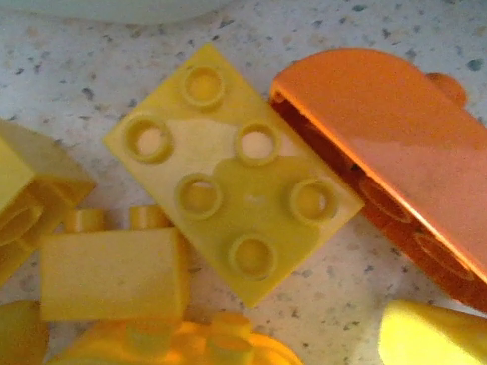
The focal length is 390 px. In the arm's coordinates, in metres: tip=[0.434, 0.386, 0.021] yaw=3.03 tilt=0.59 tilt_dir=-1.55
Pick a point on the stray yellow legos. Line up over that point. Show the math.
Stray yellow legos: at (231, 199)
Going straight down, the gripper lands at: (212, 320)
Error right in the picture ~ 0.005 m
Error up in the picture ~ 0.027 m
Picture right, in the arm's axes = (cos(yaw), sin(yaw)) = (cos(3.03), sin(3.03)) = (-0.994, 0.111)
Picture up, in the arm's axes = (-sin(yaw), cos(yaw)) = (-0.111, -0.994)
Move = error right * picture right + error up * picture up = 0.005 * (-0.994, 0.111) + 0.027 * (-0.111, -0.994) = (-0.008, -0.026) m
Target = tip + move = (0.434, 0.386) + (-0.008, -0.026) = (0.426, 0.360) m
Distance to move = sqrt((-0.008)**2 + (-0.026)**2) = 0.027 m
Lined up before moving (within 0.02 m)? 0.027 >= 0.02, so no
